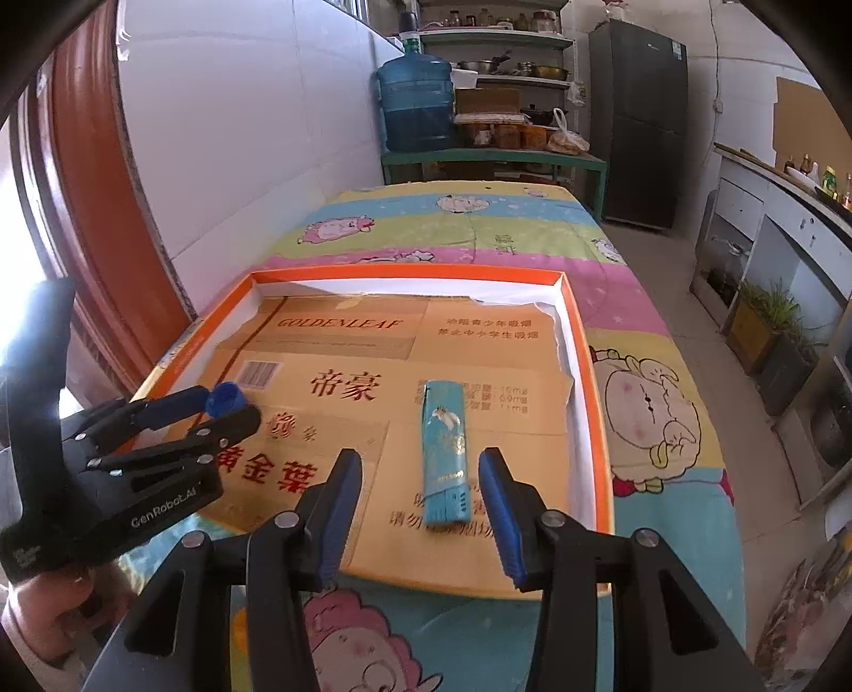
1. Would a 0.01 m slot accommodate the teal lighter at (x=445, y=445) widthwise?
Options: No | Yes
No
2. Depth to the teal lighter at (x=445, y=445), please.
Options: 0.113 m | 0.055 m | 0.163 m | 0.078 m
0.163 m
